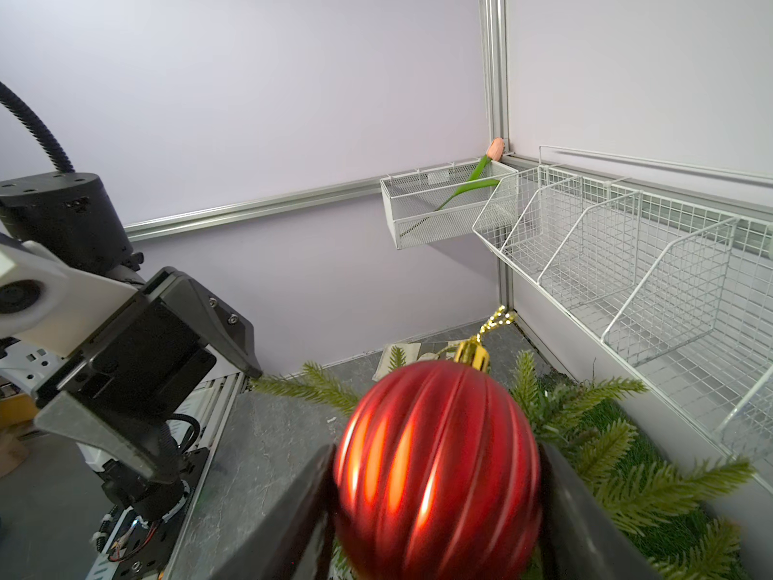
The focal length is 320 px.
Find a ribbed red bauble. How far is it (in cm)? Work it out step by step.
Position in the image: (436, 456)
Endpoints: (334, 470), (539, 470)
Apparent size = 539 - 334 = 205 px
Actual size ~ 4.8 cm
Distance from the camera = focal length * actual size / apparent size = 320 * 4.8 / 205 = 7.5 cm
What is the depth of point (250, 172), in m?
0.665
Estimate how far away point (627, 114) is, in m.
0.422
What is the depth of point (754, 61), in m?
0.282
